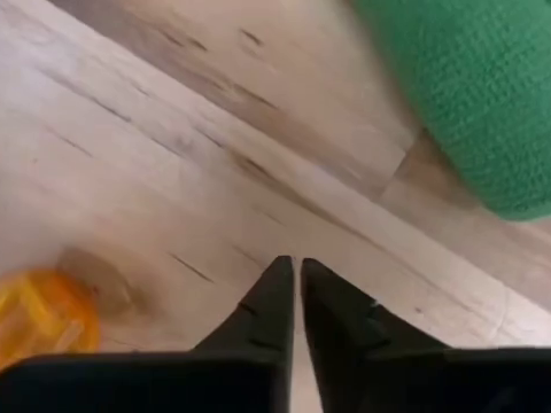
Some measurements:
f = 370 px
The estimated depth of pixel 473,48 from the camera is 8.6 centimeters.
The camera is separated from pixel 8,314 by 9.5 centimeters.
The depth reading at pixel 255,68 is 10.7 centimeters.
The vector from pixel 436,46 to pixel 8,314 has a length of 12.7 centimeters.
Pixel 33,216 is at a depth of 10.7 centimeters.
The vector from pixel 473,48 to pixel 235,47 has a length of 6.1 centimeters.
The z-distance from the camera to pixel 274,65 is 10.8 centimeters.
